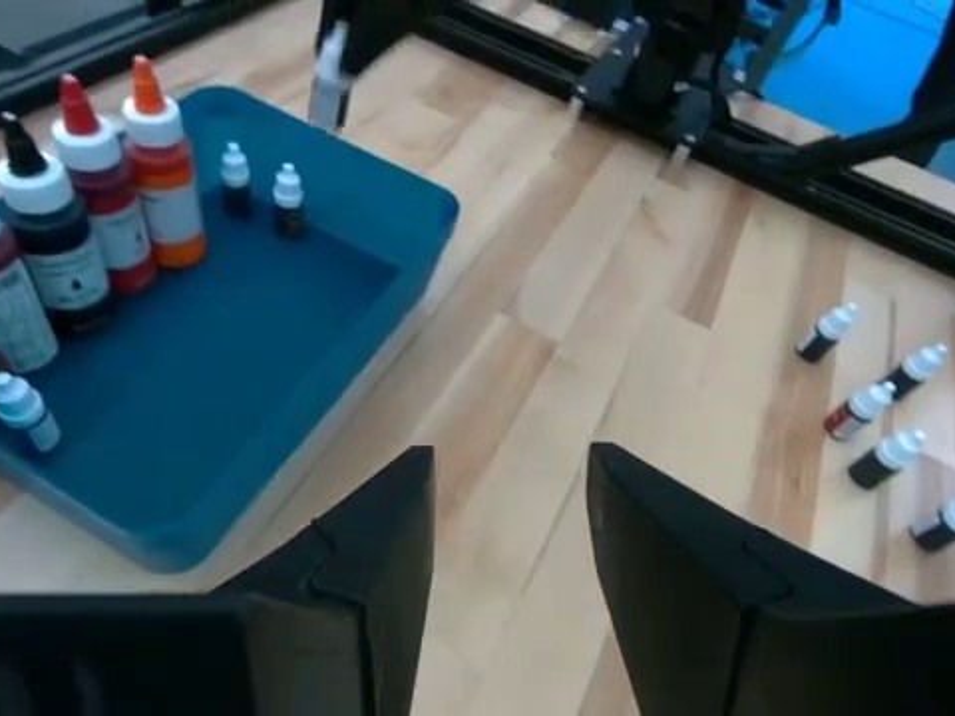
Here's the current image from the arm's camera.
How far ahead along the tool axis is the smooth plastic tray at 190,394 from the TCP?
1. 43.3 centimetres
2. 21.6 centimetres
2.
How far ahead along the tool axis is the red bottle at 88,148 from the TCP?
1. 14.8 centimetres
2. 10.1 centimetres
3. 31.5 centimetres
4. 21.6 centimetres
4.
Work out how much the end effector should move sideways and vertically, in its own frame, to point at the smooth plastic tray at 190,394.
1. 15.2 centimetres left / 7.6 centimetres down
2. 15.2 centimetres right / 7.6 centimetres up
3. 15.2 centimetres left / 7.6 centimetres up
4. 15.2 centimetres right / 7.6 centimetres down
1.
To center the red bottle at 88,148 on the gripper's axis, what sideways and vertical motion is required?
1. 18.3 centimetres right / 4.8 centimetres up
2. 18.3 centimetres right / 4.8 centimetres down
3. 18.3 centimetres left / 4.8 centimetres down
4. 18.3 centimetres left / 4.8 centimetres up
4.
